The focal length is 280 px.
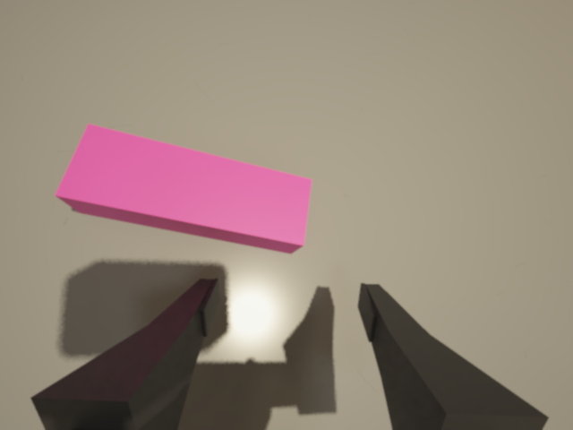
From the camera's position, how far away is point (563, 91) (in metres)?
0.281

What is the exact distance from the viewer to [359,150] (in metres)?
0.194

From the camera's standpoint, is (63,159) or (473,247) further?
(473,247)

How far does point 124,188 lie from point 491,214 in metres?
0.240

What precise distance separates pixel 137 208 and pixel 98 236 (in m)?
0.034

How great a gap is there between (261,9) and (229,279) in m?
0.203

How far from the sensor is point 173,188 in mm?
129

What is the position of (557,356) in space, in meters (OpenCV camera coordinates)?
(0.178, 0.093, 0.182)

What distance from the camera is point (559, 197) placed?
0.230 metres

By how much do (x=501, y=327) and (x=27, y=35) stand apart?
13.33 inches

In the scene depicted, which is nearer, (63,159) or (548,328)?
(63,159)

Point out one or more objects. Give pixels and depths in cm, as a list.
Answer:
- block (185, 191): 13.0 cm

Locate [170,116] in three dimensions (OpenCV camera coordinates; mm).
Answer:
(-70, -59, 167)

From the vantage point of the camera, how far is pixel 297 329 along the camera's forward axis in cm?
14.7

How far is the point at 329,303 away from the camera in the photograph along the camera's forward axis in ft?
0.511

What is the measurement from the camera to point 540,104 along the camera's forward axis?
0.264 metres

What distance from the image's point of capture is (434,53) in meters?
0.249

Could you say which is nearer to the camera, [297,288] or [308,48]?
[297,288]
